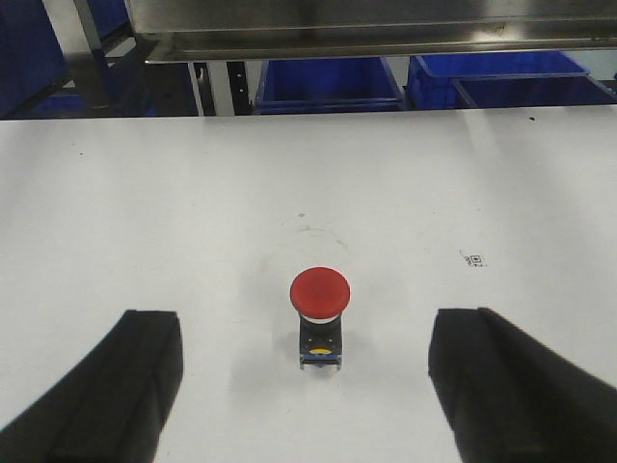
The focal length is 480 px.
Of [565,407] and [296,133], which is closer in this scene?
[565,407]

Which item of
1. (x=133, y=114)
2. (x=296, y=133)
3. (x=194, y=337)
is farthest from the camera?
(x=133, y=114)

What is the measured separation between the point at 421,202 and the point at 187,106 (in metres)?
0.40

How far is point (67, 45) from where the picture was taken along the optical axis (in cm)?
59.7

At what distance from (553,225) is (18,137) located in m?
0.56

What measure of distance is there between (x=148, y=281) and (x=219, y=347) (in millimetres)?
87

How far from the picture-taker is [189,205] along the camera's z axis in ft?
1.49

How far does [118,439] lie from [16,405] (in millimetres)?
314

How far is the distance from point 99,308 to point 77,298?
2.2 centimetres

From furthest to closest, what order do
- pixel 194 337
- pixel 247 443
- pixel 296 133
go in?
pixel 296 133
pixel 194 337
pixel 247 443

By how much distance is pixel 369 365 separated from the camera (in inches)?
13.67

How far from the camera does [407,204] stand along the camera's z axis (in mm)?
453

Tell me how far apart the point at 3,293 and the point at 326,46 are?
385mm

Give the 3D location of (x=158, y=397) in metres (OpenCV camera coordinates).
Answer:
(-0.030, 0.036, 0.096)

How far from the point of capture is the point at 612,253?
413 mm

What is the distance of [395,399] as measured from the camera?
329 mm

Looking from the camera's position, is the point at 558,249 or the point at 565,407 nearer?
the point at 565,407

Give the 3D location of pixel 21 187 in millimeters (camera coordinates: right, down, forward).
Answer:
(-284, -29, 475)

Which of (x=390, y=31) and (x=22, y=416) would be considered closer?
(x=22, y=416)

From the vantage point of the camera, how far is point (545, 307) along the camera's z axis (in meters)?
0.38

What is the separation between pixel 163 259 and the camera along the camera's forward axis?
40.9 centimetres

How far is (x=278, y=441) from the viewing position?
30.9 cm

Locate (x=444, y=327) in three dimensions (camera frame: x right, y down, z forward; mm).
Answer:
(30, 25, 105)
